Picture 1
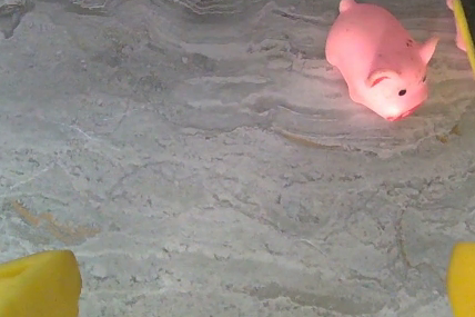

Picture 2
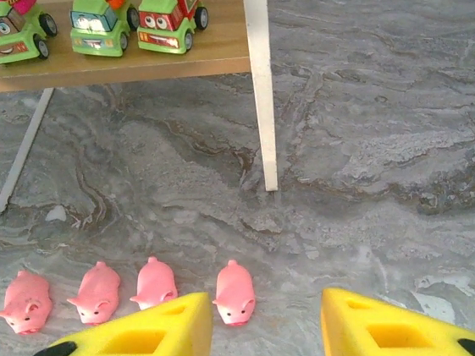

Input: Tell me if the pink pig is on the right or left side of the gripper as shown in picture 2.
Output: left
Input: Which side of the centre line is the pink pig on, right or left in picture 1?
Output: right
